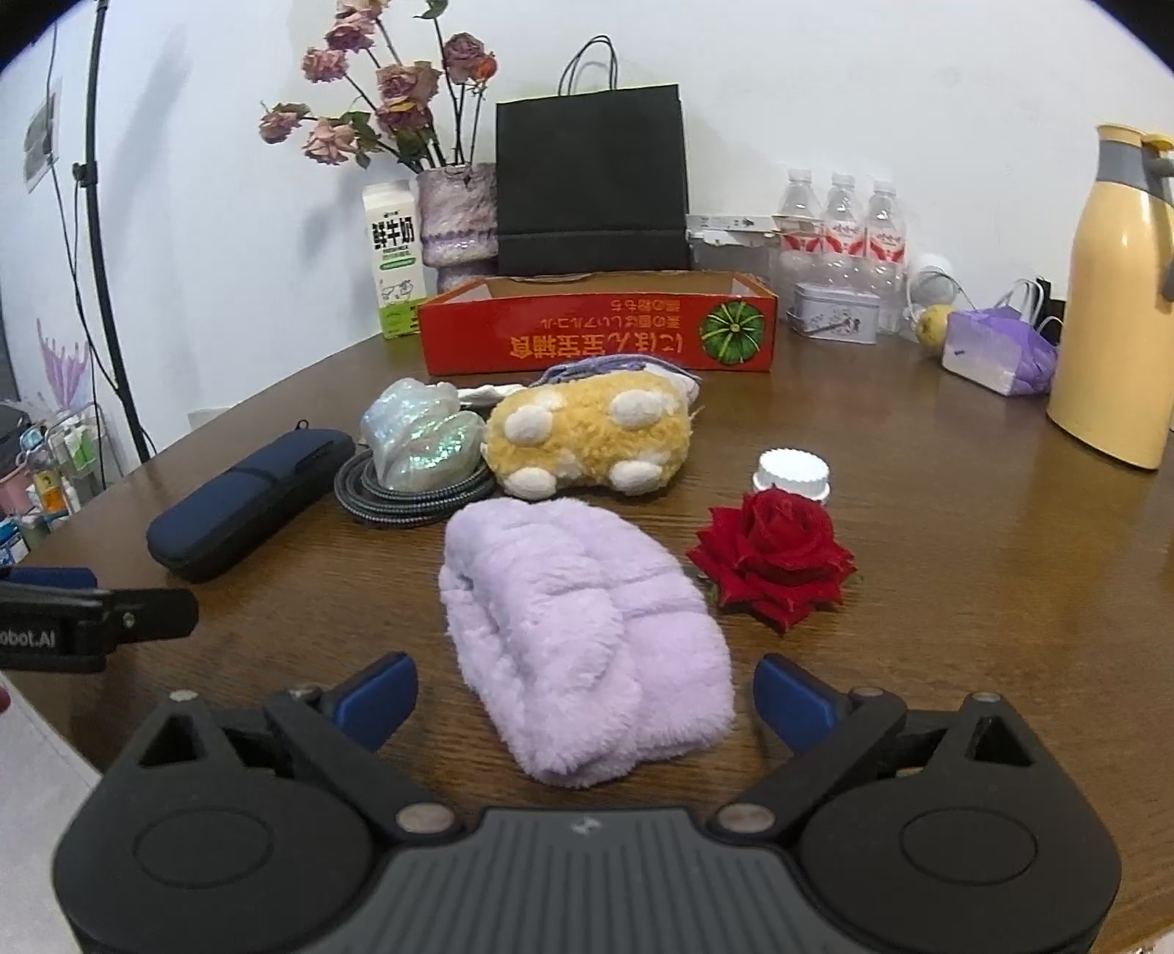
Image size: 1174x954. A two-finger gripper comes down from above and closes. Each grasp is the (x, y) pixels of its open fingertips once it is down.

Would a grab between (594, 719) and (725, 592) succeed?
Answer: No

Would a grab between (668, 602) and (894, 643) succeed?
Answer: No

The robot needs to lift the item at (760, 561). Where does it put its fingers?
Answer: [[672, 547], [872, 590]]

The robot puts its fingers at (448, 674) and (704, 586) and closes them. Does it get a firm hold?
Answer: Yes

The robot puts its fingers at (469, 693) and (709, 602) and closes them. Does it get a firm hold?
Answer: Yes

